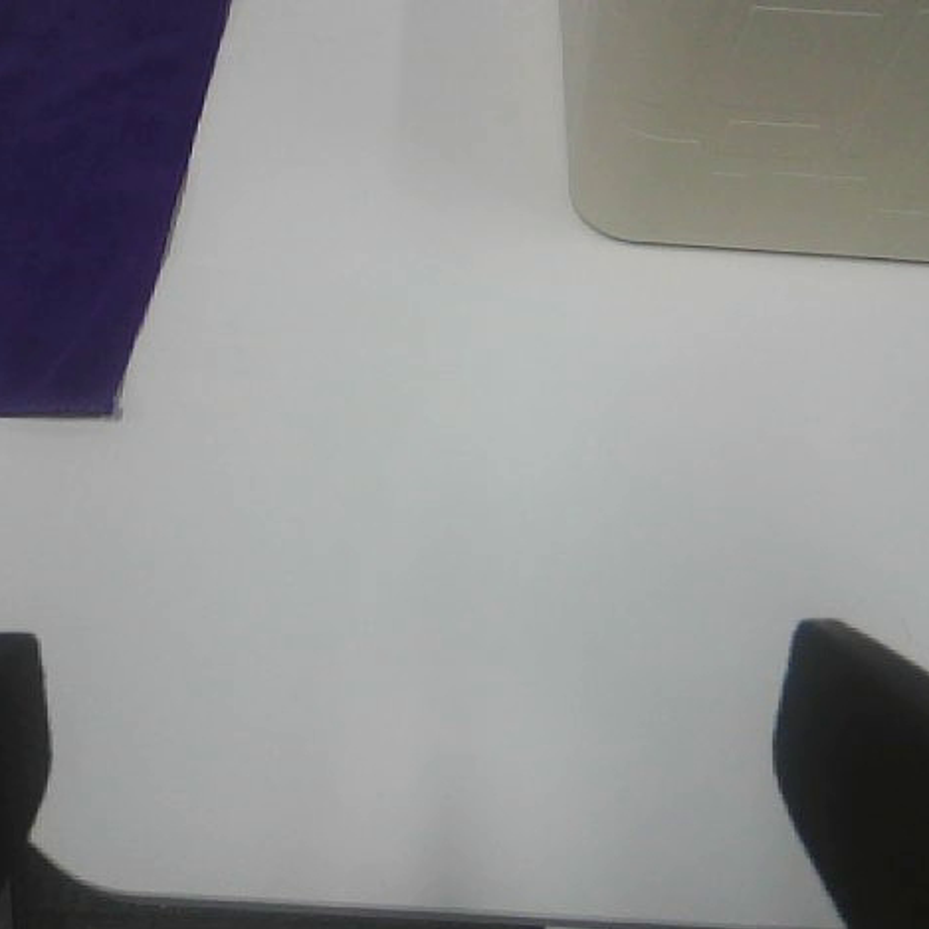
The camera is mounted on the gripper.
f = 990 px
Question: Work out how the tool tip must move in its own frame to touch the pale tan box at 785,119. No need to be exact.
Answer: From the current fingertip position, the pale tan box at 785,119 is reached by moving 154 millimetres right, 50 millimetres up and 307 millimetres forward.

